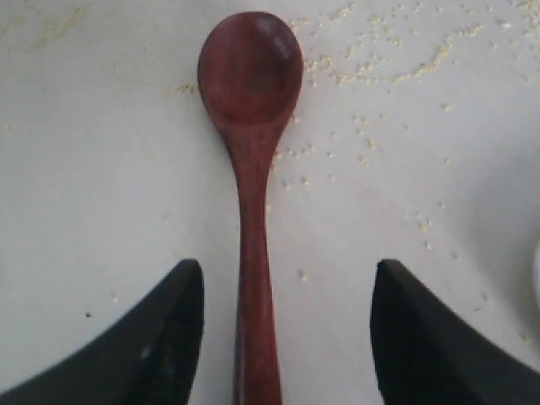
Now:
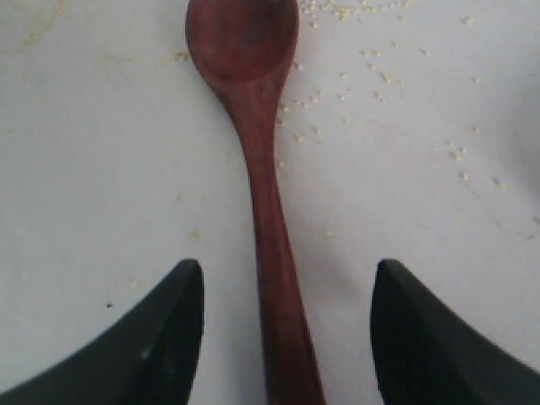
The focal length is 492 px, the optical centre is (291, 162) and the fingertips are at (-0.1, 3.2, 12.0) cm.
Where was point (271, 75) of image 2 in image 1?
[272, 124]
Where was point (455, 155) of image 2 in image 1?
[422, 225]
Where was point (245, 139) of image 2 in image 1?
[241, 179]
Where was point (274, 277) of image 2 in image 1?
[253, 310]
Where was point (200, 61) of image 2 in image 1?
[208, 98]
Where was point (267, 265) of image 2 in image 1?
[248, 298]
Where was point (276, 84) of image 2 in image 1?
[275, 132]
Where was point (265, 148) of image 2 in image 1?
[258, 190]
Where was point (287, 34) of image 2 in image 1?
[290, 89]
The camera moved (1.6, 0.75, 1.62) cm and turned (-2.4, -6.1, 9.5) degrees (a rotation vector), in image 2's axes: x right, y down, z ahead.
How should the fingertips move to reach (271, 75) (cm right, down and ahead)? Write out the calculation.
In image 1: (272, 124)
Lens distortion: small
With the camera's turn undone = (272, 124) rotated by (2.4, 6.1, -9.5) degrees = (316, 103)
Parallax in x = 316 - 271 = 45 px
Pixels from centre = 316 - 291 = 25 px
Depth = (focal length * move right - pixels from centre * move ahead) / parallax = (492 * 1.6 - 25 * 1.62) / 45 = (787.2 - 40.5) / 45 = 746.7 / 45 = 16.6 cm
Right of the camera = (x - centre x) * depth / focal length = (271 - 291) * 16.6 / 492 = -0.7 cm
Down from the camera = (y - centre y) * depth / focal length = (75 - 162) * 16.6 / 492 = -2.9 cm
Offset = (right, down, depth) - fingertips = (-0.7, -2.9, 16.6) - (-0.1, 3.2, 12.0) = (-0.6, -6.1, 4.6) cm
If I closed now, would that point be between the fingertips? no
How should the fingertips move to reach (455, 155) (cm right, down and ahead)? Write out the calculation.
In image 1: (422, 225)
Lens distortion: small
With the camera's turn undone = (422, 225) rotated by (2.4, 6.1, -9.5) degrees = (486, 179)
Parallax in x = 486 - 455 = 31 px
Pixels from centre = 486 - 291 = 195 px
Depth = (focal length * move right - pixels from centre * move ahead) / parallax = (492 * 1.6 - 195 * 1.62) / 31 = (787.2 - 315.9) / 31 = 471.3 / 31 = 15.2 cm
Right of the camera = (x - centre x) * depth / focal length = (455 - 291) * 15.2 / 492 = 5.1 cm
Down from the camera = (y - centre y) * depth / focal length = (155 - 162) * 15.2 / 492 = -0.2 cm
Offset = (right, down, depth) - fingertips = (5.1, -0.2, 15.2) - (-0.1, 3.2, 12.0) = (5.2, -3.4, 3.2) cm
If I closed now, would that point be between the fingertips? no
